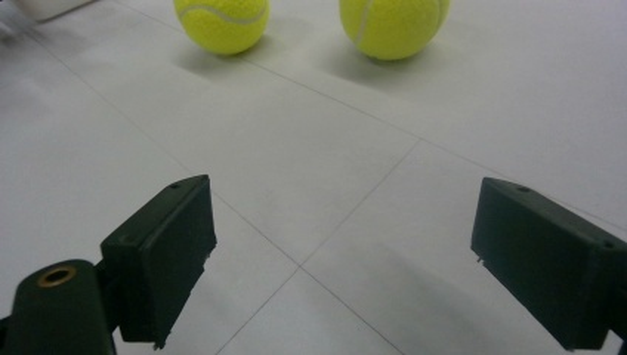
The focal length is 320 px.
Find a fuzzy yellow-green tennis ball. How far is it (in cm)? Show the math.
Pixel: (222, 24)
Endpoints: (184, 27), (263, 27)
Size in pixels = 263 − 184 = 79 px
Real size ≈ 5.5 cm
Distance = focal length × real size / size in pixels = 320 × 5.5 / 79 = 22.3 cm
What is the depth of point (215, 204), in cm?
16.0
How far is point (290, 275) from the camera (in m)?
0.131
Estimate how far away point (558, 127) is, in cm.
16.5
